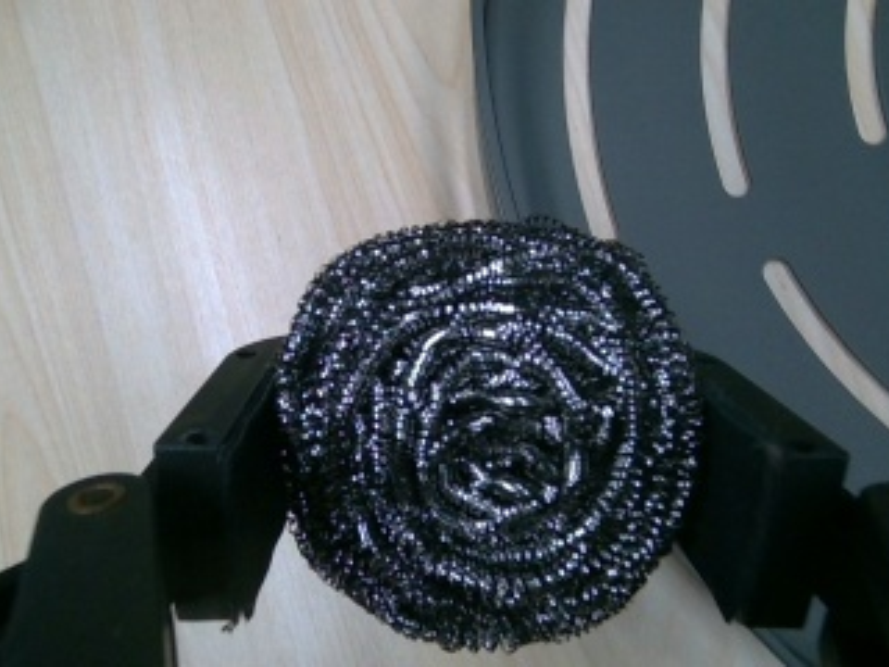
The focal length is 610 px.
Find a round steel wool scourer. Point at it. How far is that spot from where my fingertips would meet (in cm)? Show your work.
Where the fingertips would meet: pixel (455, 368), depth ~ 11.2 cm
Round steel wool scourer: pixel (487, 398), depth ~ 6.6 cm
Ahead = object depth - fingertip depth = 6.6 - 11.2 = -4.6 cm
Right of the fingertips ~ 0.0 cm
Down from the fingertips ~ 0.1 cm
Distance = sqrt(ahead**2 + right**2 + down**2) = sqrt((-4.6)**2 + 0.0**2 + 0.1**2) = 4.6 cm
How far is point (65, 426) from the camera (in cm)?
19.3
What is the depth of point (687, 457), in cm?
7.1
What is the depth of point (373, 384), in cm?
7.0
